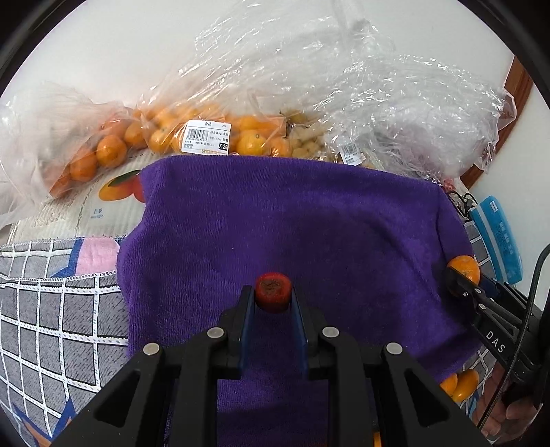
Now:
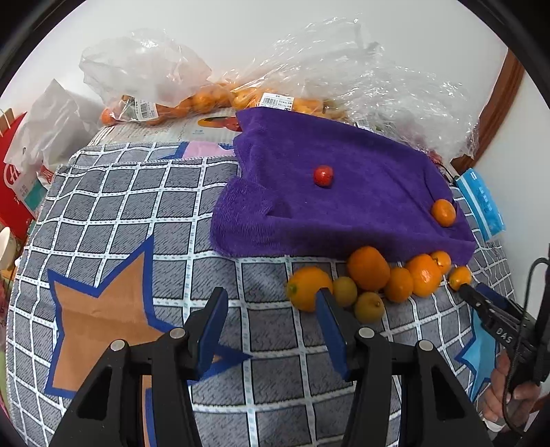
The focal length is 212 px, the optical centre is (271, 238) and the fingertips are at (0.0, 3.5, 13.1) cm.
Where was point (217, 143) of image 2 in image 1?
[115, 237]
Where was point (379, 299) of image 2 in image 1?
out of view
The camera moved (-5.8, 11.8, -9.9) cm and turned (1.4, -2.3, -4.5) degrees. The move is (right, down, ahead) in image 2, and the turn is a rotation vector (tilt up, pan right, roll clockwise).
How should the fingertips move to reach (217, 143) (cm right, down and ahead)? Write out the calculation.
In image 1: (115, 237)
Lens distortion: too large to triangulate
Estimated depth ≈ 25.2 cm
Right of the camera ≈ -7.1 cm
Down from the camera ≈ -12.6 cm
From the fingertips = (right, down, depth) - fingertips = (-7.1, -12.6, 25.2) - (0.0, 3.5, 13.1) = (-7.1, -16.1, 12.1) cm
Between the fingers? no
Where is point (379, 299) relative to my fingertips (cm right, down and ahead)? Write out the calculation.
In image 1: out of view, so can't triangulate
Estimated depth ≈ 15.1 cm
Right of the camera ≈ 8.8 cm
Down from the camera ≈ 4.9 cm
From the fingertips = (right, down, depth) - fingertips = (8.8, 4.9, 15.1) - (0.0, 3.5, 13.1) = (8.8, 1.4, 2.0) cm
Between the fingers? no
